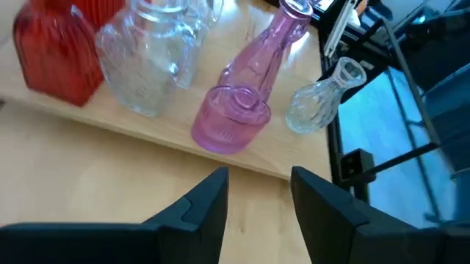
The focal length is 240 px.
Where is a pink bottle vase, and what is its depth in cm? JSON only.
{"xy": [233, 114], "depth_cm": 22.1}
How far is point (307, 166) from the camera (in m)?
0.317
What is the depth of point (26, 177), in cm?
22.8
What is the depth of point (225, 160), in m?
0.280
